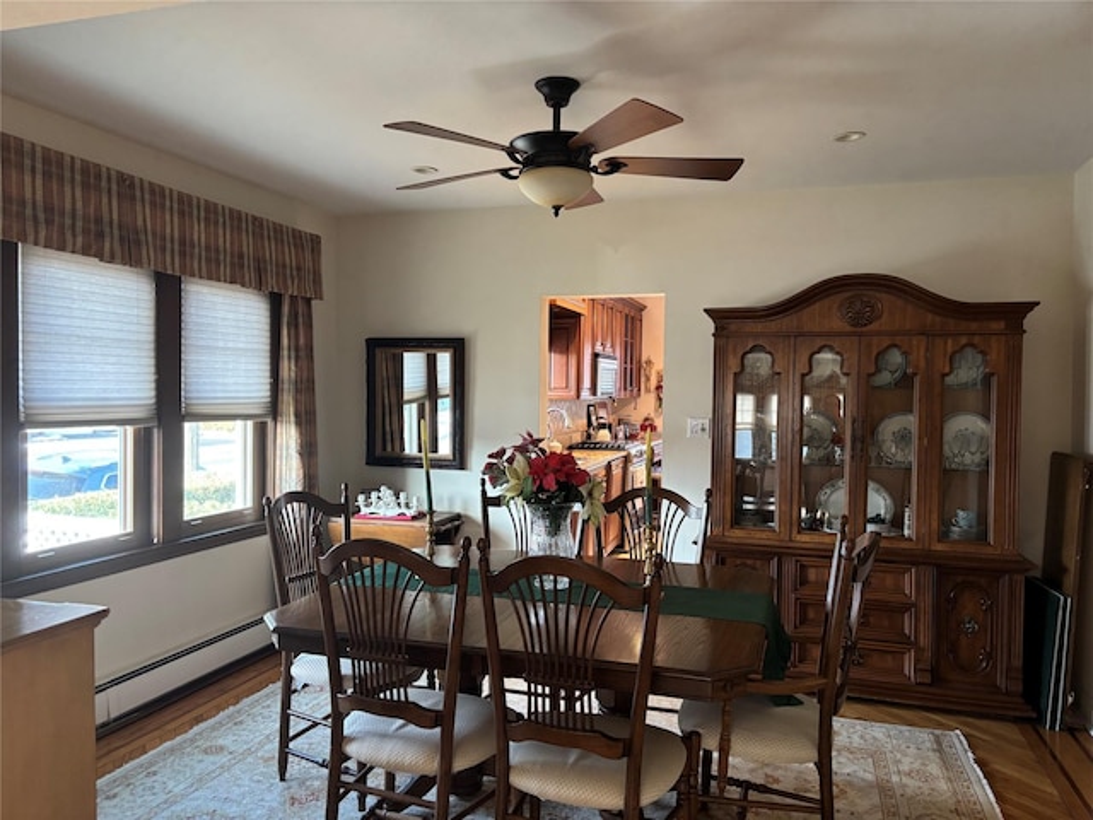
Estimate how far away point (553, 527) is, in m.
2.611
